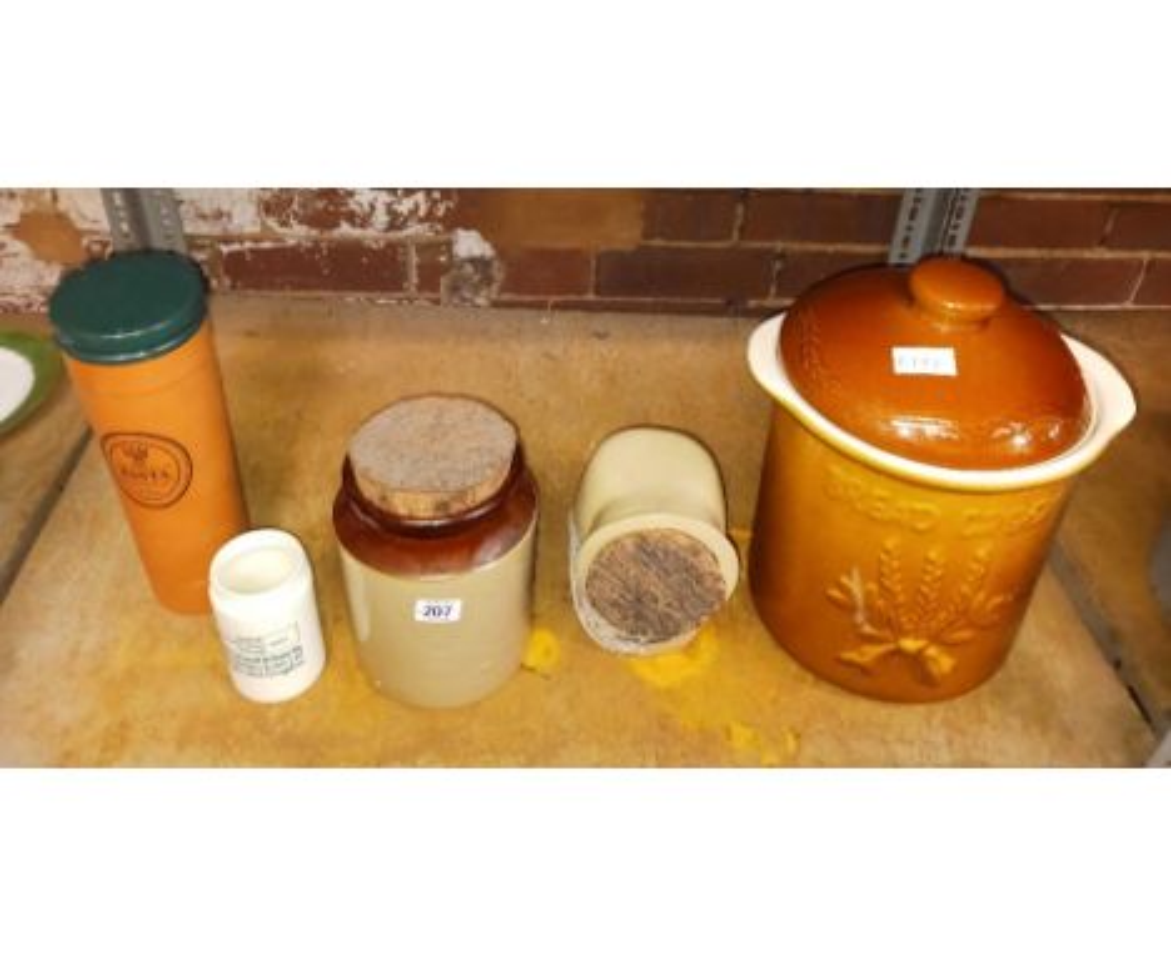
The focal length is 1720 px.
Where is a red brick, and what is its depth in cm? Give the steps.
Pixel: (354, 208)
Edge pixels: (261, 211), (451, 206)
Apparent size = √((451 − 261)² + (211 − 206)²) = 190 px
Physical size ≈ 19.1 cm
Distance = focal length × physical size ÷ apparent size = 1720 × 19.1 ÷ 190 = 172.9 cm
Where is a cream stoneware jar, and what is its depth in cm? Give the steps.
Pixel: (649, 541)
Edge pixels: (644, 654), (656, 429)
Apparent size = √((656 − 644)² + (654 − 429)²) = 225 px
Physical size ≈ 16.7 cm
Distance = focal length × physical size ÷ apparent size = 1720 × 16.7 ÷ 225 = 127.7 cm
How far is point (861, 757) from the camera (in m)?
1.264
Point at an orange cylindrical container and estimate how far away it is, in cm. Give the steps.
Pixel: (156, 411)
Edge pixels: (116, 256), (206, 611)
Apparent size = √((206 − 116)² + (611 − 256)²) = 366 px
Physical size ≈ 26.0 cm
Distance = focal length × physical size ÷ apparent size = 1720 × 26.0 ÷ 366 = 122.2 cm
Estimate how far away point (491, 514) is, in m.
1.206
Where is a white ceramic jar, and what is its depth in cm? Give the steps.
Pixel: (266, 614)
Edge pixels: (253, 531), (281, 699)
Apparent size = √((281 − 253)² + (699 − 531)²) = 170 px
Physical size ≈ 12.3 cm
Distance = focal length × physical size ÷ apparent size = 1720 × 12.3 ÷ 170 = 124.4 cm
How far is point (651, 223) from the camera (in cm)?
173.0
